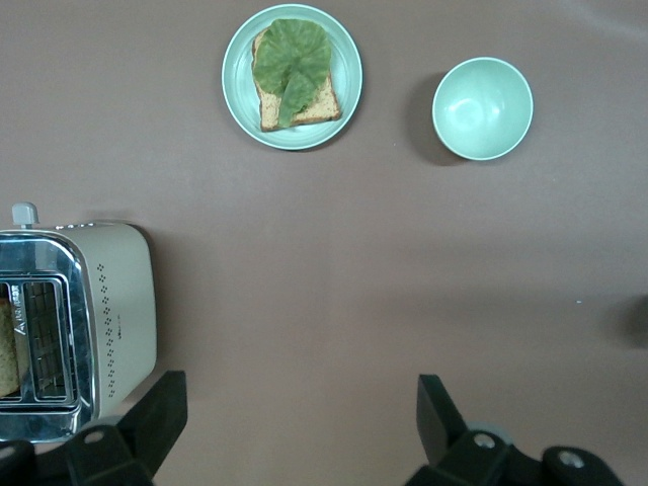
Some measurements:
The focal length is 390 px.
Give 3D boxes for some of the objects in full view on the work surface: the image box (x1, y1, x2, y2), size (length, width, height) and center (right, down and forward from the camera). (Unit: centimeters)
1. mint green bowl: [432, 57, 534, 161]; [13.0, 12.7, 4.8]; [21.8, -18.5, 55.2] cm
2. mint green plate: [222, 4, 362, 150]; [19.6, 19.4, 1.9]; [-4.5, -23.5, 56.7] cm

